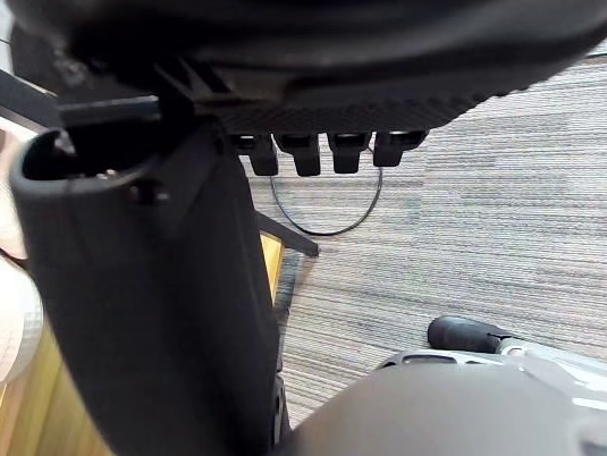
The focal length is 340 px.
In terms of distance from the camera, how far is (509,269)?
0.521m

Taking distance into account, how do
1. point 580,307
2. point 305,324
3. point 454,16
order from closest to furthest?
point 454,16 < point 580,307 < point 305,324

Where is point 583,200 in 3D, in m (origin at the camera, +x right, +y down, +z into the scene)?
(0.418, -0.041, 0.501)

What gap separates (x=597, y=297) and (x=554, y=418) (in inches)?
20.86

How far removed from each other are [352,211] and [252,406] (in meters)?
0.604

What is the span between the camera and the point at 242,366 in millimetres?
63

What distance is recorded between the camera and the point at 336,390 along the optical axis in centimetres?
59.3

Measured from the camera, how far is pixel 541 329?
1.597ft

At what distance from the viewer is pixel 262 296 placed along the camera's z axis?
0.072 m

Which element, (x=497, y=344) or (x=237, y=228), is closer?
(x=237, y=228)

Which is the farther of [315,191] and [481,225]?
[315,191]

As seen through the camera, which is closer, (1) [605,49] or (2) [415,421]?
(2) [415,421]

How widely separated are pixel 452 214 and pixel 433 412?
0.548 meters

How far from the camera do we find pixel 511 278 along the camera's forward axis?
51.7 centimetres

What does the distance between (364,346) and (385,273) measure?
129 mm

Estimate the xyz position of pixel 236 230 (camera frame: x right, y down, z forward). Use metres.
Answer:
(-0.012, 0.001, 0.061)

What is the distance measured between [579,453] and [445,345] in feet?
1.631

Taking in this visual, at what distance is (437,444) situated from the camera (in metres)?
0.072

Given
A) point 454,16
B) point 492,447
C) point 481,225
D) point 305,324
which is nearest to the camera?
point 454,16

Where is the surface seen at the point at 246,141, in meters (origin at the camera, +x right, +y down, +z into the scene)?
(-0.013, -0.020, 0.080)

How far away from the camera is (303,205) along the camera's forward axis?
2.339 feet

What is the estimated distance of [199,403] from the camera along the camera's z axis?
5.8 centimetres

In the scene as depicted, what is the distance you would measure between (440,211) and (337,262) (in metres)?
0.206
